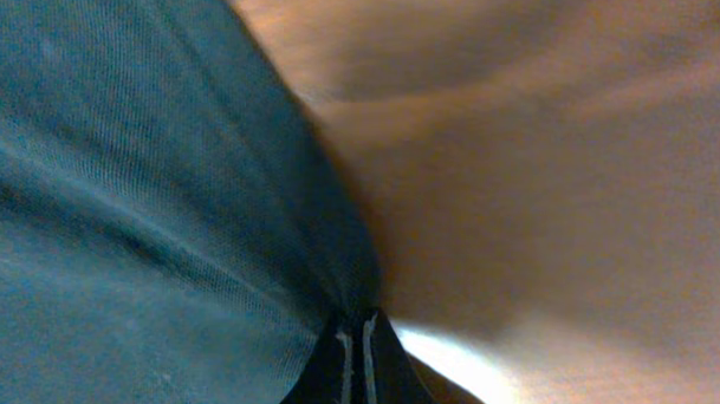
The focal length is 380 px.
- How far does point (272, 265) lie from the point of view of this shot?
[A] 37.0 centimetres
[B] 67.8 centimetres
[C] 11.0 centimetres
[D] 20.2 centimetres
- [C] 11.0 centimetres
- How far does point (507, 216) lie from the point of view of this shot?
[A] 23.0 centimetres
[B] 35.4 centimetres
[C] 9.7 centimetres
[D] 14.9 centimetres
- [C] 9.7 centimetres
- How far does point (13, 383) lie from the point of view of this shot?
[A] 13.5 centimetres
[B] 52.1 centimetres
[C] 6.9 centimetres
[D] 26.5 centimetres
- [A] 13.5 centimetres
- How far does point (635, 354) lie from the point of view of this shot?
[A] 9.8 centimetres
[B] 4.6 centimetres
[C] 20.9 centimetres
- [A] 9.8 centimetres
